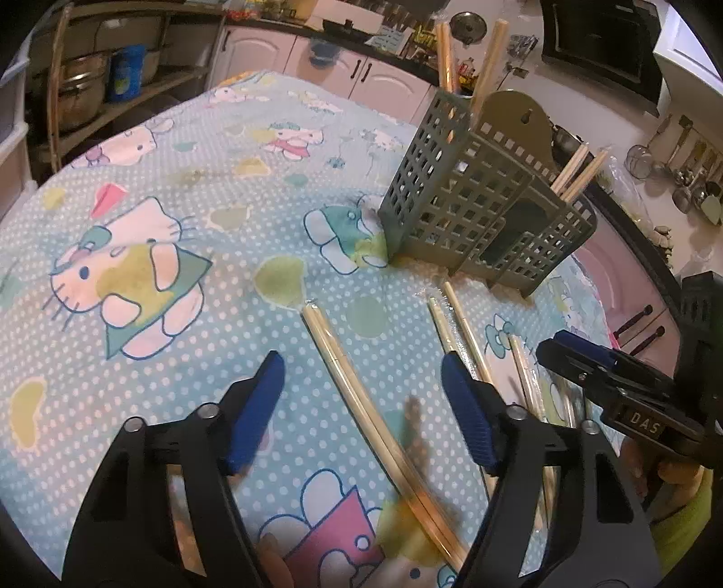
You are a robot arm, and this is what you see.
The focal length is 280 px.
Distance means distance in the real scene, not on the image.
Operator: Next, the distance between the point at column 368, row 216 and the point at column 564, row 400.
Robot: The distance is about 0.239 metres.
Operator: Let me know the depth of the point at column 368, row 216.
Robot: 0.226 metres, roughly.
Operator: Find the depth of the point at column 203, row 197.
Robot: Estimated at 0.165 metres.
Operator: Looking at this photo, is the point at column 251, row 154 farther from the camera than the point at column 433, row 360?
Robot: yes
Operator: Relative to the camera, is the point at column 485, row 183 farther off than the point at column 391, row 506?
Robot: yes
Operator: depth from camera for the point at column 564, row 400
Robot: 0.183 metres from the camera.
